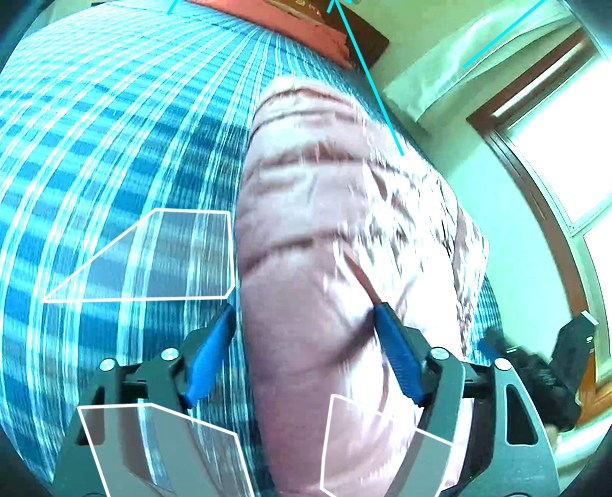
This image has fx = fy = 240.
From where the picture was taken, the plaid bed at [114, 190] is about 127 mm away.
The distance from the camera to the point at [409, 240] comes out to 137 mm.
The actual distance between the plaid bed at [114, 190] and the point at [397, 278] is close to 197 mm.
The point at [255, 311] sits 107 mm from the camera.
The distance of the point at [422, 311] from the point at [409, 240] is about 44 mm.
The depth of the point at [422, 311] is 123 mm.
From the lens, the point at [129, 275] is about 116 mm away.
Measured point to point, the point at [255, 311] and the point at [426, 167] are 180 mm apart.
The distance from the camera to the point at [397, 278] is 121 mm.
